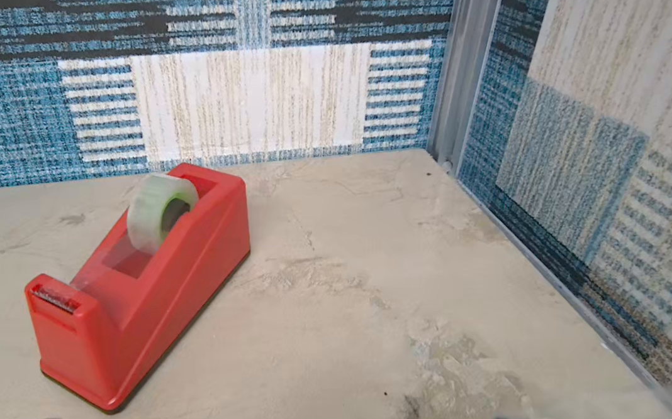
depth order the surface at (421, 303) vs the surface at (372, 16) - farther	The surface at (372, 16).
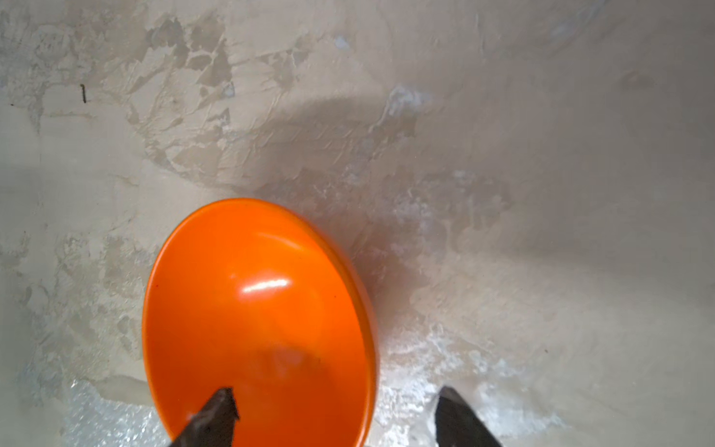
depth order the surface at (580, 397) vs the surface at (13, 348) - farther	The surface at (13, 348).
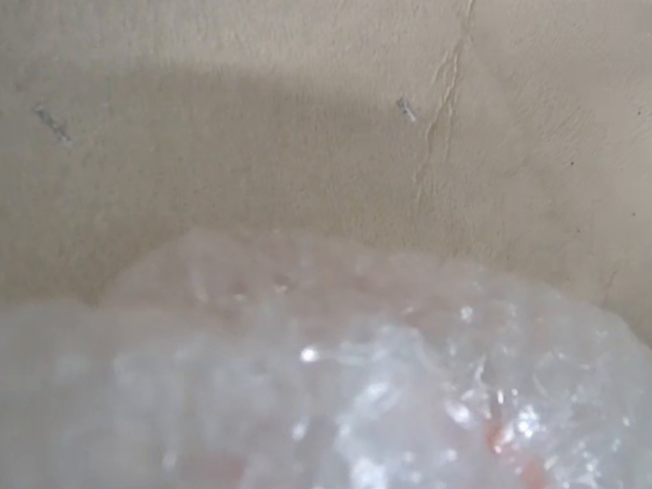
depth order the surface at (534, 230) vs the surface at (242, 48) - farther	The surface at (534, 230).
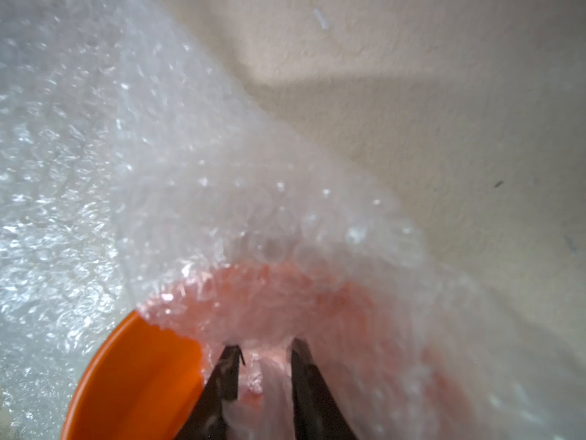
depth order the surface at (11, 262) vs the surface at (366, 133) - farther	The surface at (11, 262).
